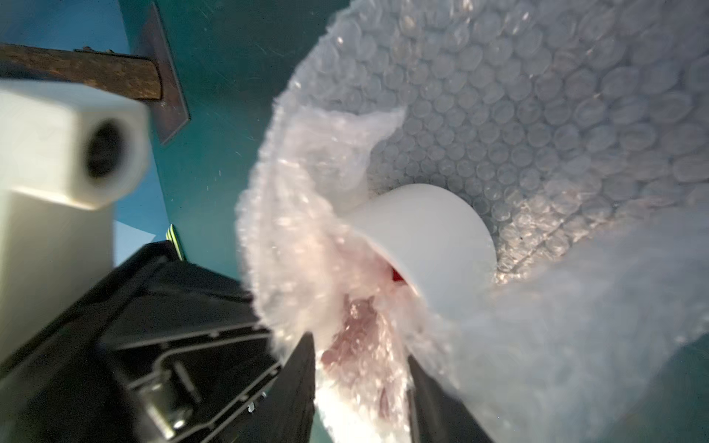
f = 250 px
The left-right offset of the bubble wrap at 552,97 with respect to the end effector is eight centimetres to the right.
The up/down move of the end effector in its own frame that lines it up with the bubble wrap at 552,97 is eight centimetres up.
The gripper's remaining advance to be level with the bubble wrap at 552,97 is five centimetres.
